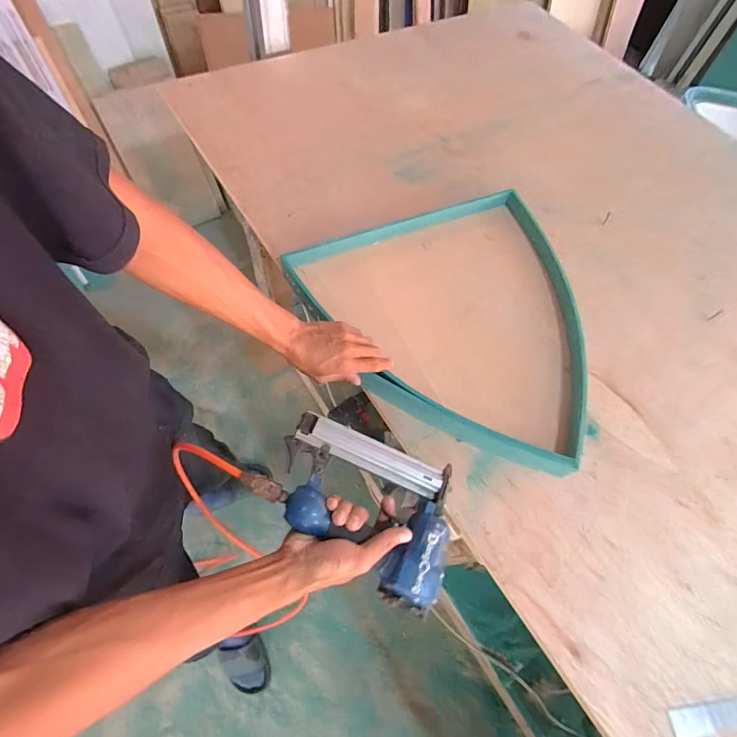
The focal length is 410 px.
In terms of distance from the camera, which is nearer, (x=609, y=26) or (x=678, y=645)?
(x=678, y=645)

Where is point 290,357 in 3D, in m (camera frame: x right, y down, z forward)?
(-0.106, -0.015, 0.556)

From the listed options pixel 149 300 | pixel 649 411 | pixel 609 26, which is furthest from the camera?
pixel 609 26

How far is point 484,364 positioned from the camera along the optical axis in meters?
0.664

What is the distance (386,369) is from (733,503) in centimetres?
54.3

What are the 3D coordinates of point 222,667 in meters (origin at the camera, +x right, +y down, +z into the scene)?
(-0.379, 0.774, 1.065)

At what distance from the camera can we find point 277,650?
3.649 ft

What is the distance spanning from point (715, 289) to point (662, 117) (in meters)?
0.538

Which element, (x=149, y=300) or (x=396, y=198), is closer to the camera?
(x=396, y=198)

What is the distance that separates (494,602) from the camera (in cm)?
100.9

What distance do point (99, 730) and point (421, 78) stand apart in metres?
1.816

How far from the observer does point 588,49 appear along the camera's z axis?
3.745ft

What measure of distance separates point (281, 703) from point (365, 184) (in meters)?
1.293

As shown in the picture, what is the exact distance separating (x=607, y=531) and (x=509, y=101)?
0.990 m

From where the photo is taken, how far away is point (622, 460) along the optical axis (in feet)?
2.034

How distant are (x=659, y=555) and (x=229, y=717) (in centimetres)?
110.2

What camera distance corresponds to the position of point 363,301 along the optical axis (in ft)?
2.292

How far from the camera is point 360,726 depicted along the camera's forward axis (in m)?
1.059

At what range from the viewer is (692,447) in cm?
64.1

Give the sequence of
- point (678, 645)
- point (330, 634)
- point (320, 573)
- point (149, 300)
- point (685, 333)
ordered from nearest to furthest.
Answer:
point (320, 573) < point (678, 645) < point (685, 333) < point (330, 634) < point (149, 300)

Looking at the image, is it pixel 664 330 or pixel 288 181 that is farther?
pixel 288 181

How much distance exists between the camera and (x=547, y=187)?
876mm

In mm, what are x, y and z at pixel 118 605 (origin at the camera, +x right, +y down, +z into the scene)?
(-217, 206, 356)
